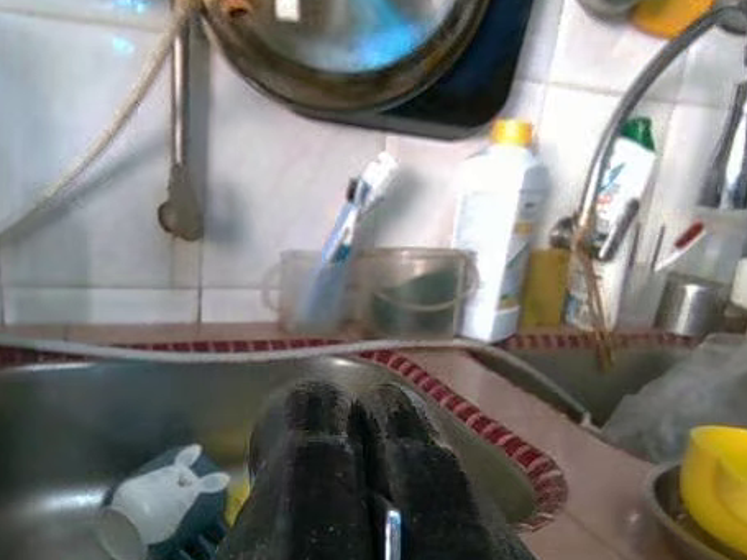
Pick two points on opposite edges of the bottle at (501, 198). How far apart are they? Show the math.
Actual size ≈ 22.1 cm
Edge pixels: (487, 341), (510, 120)
Size in the image = sqrt((510 - 487)^2 + (341 - 120)^2) = 222 px
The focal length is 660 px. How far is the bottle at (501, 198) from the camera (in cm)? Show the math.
Depth = focal length * actual size / size in the image = 660 * 22.1 / 222 = 65.7 cm
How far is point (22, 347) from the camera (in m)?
0.57
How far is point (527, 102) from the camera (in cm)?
72.9
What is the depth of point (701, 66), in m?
0.79
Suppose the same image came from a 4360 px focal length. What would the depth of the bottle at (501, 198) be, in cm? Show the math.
Depth = focal length * actual size / size in the image = 4360 * 22.1 / 222 = 434.0 cm
